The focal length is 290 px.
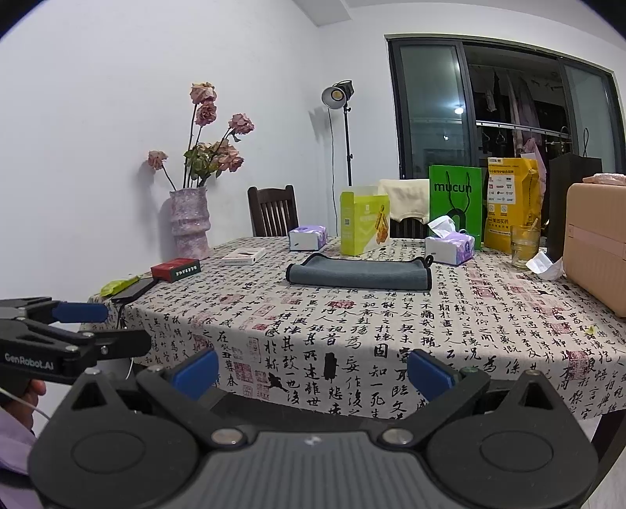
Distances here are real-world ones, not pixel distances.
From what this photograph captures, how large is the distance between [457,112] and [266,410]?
2539mm

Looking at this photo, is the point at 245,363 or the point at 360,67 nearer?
the point at 245,363

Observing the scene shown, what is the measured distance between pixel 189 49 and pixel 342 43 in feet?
5.57

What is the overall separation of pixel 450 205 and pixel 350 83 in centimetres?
158.4

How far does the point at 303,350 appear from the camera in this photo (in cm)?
39.0

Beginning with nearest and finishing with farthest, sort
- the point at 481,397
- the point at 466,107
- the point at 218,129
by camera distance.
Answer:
the point at 481,397, the point at 218,129, the point at 466,107

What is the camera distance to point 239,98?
1.16 m

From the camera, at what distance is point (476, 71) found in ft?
7.89

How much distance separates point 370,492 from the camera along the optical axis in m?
0.04

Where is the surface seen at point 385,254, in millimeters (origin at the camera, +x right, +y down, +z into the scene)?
(204, -79, 818)

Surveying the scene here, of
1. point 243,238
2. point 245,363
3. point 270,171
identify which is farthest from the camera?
point 270,171

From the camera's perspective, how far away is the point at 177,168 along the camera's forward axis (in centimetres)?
89.2

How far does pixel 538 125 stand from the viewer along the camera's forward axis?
224.6 cm

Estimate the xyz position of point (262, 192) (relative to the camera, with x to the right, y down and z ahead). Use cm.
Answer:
(-25.8, -44.8, 139.7)

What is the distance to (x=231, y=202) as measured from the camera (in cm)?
121.8

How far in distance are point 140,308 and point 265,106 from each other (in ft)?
4.37

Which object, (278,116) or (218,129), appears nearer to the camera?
(218,129)

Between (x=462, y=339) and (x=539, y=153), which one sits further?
(x=539, y=153)

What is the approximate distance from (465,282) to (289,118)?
1577 millimetres

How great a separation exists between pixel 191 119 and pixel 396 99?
5.986 ft

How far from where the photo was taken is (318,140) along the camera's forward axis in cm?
207.2

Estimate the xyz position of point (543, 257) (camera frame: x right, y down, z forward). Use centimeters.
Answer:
(54.9, -5.9, 53.5)

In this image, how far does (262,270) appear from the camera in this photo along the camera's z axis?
72.8cm
